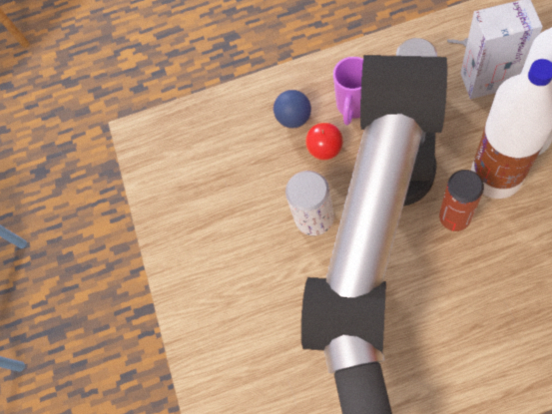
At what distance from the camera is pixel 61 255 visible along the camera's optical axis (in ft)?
6.507

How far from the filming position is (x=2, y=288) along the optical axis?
1972 mm

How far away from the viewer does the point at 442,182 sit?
40.85 inches

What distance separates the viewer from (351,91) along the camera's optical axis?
1.025 meters

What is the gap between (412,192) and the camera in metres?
1.002

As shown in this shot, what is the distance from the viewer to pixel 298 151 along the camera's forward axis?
3.605 ft

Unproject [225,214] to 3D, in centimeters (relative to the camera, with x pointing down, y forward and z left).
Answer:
(1.4, 107.5, 8.6)

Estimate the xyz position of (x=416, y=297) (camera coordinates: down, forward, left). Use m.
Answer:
(0.144, 0.973, -0.223)

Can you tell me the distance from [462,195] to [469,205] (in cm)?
2.1

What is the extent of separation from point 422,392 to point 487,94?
0.529 m

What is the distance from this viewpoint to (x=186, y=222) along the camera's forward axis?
108.0 centimetres

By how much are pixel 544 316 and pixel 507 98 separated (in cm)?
35.7

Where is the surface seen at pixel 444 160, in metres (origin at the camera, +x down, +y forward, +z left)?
(-0.081, 1.052, -0.289)

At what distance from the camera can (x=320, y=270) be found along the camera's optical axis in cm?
101.3

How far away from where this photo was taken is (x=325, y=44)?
2.131 metres
